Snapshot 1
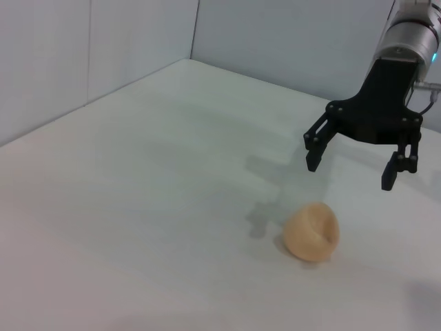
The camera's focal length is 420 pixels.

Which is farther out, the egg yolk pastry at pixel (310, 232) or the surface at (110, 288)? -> egg yolk pastry at pixel (310, 232)
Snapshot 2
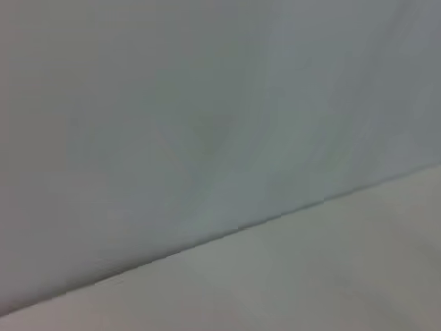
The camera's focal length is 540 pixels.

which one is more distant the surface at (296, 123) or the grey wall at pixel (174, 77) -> surface at (296, 123)
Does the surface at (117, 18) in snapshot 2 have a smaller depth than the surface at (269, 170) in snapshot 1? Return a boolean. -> True
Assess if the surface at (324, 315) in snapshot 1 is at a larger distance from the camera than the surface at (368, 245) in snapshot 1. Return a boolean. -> False
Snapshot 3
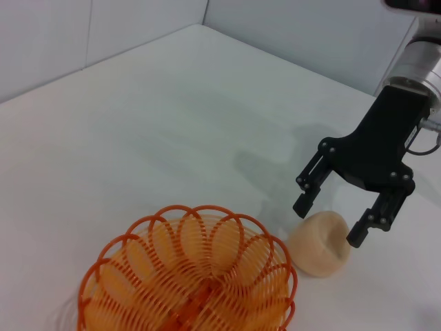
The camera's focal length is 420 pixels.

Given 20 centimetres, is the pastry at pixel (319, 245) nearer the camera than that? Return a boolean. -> False
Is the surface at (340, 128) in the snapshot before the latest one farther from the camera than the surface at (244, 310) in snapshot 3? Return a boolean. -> True
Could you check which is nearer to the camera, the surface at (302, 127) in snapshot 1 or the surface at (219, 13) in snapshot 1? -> surface at (302, 127) in snapshot 1
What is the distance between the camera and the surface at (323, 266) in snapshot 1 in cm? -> 44.2
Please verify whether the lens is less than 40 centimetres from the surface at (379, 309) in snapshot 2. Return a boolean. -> False
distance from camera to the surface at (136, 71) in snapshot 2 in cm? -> 34.2
